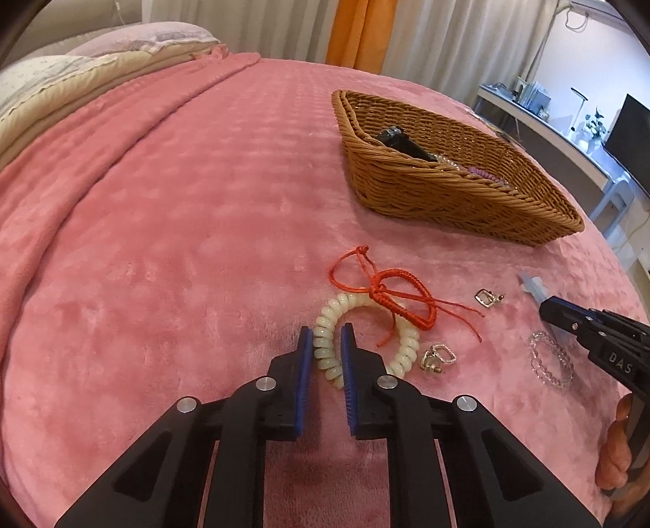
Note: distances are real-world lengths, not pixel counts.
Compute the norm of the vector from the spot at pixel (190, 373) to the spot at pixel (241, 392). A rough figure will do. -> 0.04m.
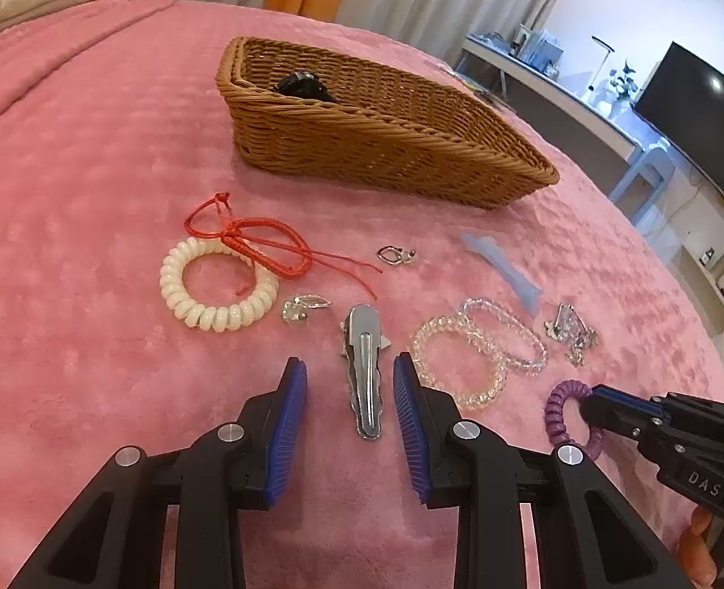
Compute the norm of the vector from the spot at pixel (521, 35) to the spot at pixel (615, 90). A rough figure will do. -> 0.80m.
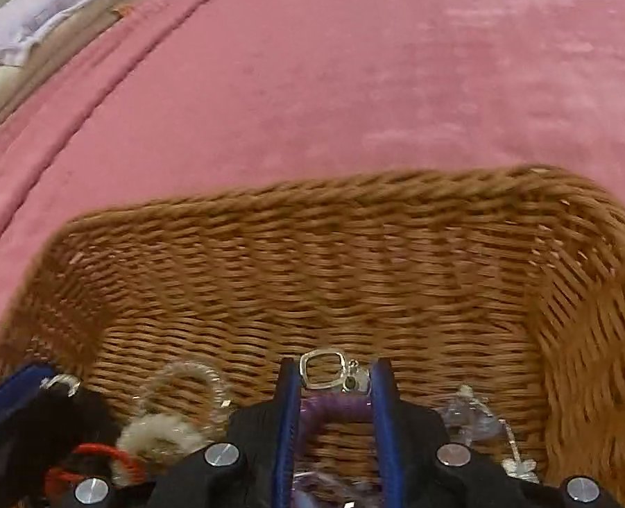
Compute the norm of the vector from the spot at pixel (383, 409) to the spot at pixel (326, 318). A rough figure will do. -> 0.09m.
